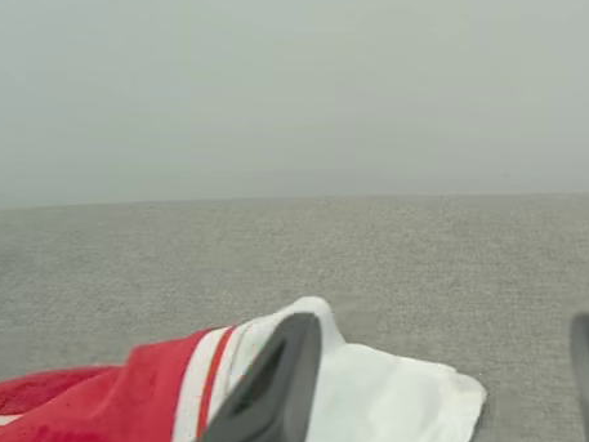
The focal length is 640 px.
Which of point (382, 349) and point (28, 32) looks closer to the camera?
point (382, 349)

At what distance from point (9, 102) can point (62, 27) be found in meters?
0.11

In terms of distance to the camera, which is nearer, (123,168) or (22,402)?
(22,402)

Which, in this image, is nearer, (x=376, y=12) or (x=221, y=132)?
(x=376, y=12)

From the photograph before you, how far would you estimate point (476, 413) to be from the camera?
0.24m

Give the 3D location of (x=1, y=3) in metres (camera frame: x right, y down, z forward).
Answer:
(-0.260, -0.196, 0.662)

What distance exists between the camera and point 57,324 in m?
0.37

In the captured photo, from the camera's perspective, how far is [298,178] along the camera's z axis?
65.6 cm

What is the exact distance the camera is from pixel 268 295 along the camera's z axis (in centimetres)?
35.5

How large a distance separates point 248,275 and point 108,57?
14.16 inches

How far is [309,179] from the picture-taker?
2.138 ft

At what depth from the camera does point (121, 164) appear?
2.334 feet

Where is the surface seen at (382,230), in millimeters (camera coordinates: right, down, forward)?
(56, 5, 407)

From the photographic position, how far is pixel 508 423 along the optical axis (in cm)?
23.9

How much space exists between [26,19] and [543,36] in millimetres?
472

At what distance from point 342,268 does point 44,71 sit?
44.5 centimetres

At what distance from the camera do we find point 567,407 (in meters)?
0.24

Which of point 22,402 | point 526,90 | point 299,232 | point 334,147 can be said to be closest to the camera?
point 22,402

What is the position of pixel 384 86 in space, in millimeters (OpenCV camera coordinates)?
(82, -122, 584)

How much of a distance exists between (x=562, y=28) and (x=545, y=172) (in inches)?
5.09

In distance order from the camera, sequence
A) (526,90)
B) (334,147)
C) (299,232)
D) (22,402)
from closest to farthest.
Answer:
(22,402), (299,232), (526,90), (334,147)

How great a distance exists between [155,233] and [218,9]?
23.8 centimetres

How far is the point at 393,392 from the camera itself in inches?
10.18
